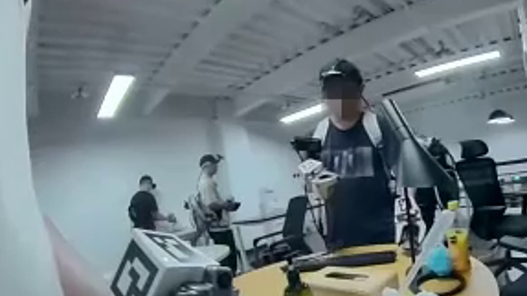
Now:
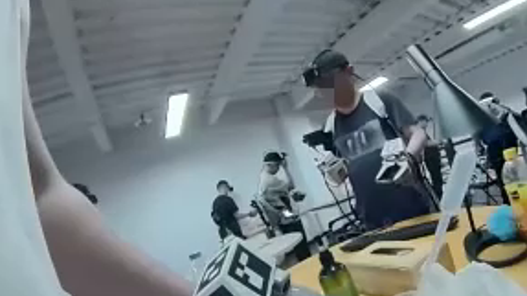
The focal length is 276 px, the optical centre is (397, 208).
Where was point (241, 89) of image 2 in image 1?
[186, 83]
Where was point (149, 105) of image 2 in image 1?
[90, 79]
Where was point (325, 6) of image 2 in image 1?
[292, 24]
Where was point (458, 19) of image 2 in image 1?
[410, 64]
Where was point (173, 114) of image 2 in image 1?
[112, 95]
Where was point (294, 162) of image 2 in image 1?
[225, 169]
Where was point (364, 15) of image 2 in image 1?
[325, 41]
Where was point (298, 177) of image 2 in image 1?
[226, 186]
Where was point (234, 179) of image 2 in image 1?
[158, 176]
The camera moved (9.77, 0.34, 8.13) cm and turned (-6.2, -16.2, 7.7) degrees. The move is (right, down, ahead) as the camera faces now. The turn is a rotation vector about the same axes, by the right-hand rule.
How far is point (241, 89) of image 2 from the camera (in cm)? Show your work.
Same point in image 1: (186, 83)
Lens distortion: too large to triangulate
Depth by eye ≈ 395.7 cm
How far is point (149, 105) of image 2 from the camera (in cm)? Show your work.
Same point in image 1: (90, 79)
Lens distortion: too large to triangulate
Depth by eye ≈ 302.3 cm
